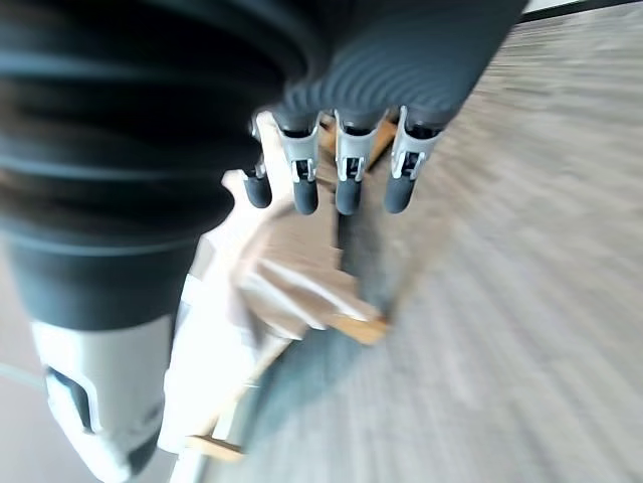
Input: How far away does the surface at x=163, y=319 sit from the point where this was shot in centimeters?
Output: Roughly 7.0 cm
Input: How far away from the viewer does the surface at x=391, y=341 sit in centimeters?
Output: Roughly 104.5 cm
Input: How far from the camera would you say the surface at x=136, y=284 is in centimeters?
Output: Roughly 6.2 cm
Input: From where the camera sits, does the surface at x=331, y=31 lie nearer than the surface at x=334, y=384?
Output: Yes
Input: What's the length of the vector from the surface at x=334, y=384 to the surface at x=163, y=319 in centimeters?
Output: Roughly 122.9 cm
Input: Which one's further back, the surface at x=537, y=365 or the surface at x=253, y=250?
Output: The surface at x=253, y=250
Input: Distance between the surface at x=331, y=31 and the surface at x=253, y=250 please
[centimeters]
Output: Roughly 105.8 cm
